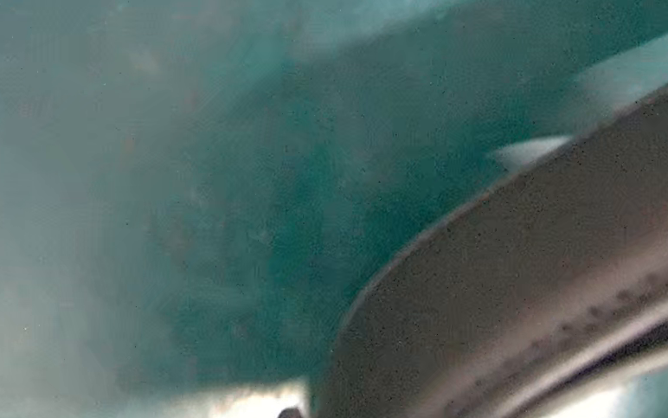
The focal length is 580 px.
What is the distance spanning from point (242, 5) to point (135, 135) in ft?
0.087

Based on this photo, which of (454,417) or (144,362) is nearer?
(454,417)

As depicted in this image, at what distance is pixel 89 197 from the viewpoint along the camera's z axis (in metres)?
0.096

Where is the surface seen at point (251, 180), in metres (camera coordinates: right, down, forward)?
(-0.014, -0.005, 0.097)

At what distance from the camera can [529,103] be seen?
0.096 m

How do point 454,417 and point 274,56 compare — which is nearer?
point 454,417

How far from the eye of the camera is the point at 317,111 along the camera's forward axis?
3.71 inches

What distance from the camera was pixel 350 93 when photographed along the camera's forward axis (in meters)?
0.094

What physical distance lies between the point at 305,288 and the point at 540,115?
4.9cm

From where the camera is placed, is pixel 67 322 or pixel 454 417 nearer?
pixel 454 417

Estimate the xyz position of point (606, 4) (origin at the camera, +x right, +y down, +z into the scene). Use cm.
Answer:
(4.4, -3.1, 9.2)

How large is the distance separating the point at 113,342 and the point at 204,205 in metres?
0.028

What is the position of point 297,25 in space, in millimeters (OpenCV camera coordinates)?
(-6, -28, 90)

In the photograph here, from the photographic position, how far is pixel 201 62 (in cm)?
9.1

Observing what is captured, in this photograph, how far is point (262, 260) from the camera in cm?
10.2

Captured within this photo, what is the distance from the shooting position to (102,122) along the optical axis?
0.304 feet

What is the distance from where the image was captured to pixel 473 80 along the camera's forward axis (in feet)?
0.309

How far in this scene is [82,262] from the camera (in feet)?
0.328

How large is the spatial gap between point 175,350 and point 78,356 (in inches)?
0.66

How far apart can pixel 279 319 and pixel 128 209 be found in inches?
1.25
